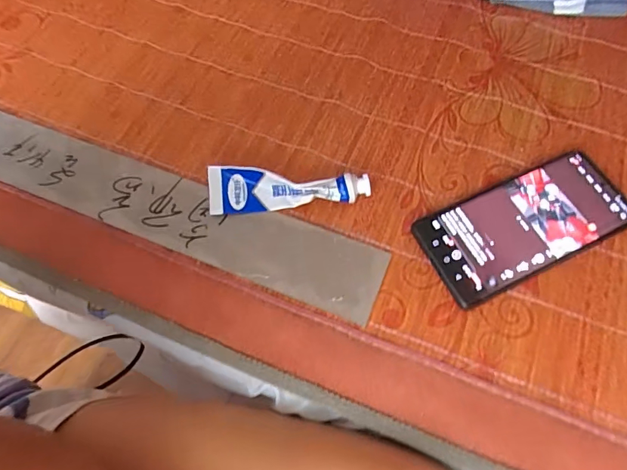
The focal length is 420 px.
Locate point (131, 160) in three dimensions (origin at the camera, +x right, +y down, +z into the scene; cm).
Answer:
(-15.4, -6.3, 36.5)

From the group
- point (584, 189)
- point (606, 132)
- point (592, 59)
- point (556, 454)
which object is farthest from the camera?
point (592, 59)

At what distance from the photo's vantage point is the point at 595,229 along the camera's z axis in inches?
12.21

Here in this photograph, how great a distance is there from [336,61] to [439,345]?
286mm

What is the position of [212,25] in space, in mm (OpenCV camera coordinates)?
(-106, -219, 444)

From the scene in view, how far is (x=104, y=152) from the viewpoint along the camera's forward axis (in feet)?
1.216

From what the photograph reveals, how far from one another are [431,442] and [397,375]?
4.4 centimetres

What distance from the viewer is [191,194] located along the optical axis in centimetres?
34.7

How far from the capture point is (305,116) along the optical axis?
1.250 ft

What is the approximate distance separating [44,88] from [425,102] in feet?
1.185

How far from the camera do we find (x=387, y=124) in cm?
37.7

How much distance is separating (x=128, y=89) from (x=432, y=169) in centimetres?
29.2

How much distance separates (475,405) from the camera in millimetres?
268

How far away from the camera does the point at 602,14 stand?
432mm

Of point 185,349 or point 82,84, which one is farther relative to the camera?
point 82,84

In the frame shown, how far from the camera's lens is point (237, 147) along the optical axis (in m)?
0.373

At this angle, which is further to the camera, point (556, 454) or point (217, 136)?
point (217, 136)

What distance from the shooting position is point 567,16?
43.1 centimetres

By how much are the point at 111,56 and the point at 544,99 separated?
41.8cm

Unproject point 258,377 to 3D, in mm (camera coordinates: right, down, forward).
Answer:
(-37, 97, 287)

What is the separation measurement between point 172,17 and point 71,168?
200mm

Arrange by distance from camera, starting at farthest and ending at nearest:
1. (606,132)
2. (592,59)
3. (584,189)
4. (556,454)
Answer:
(592,59)
(606,132)
(584,189)
(556,454)
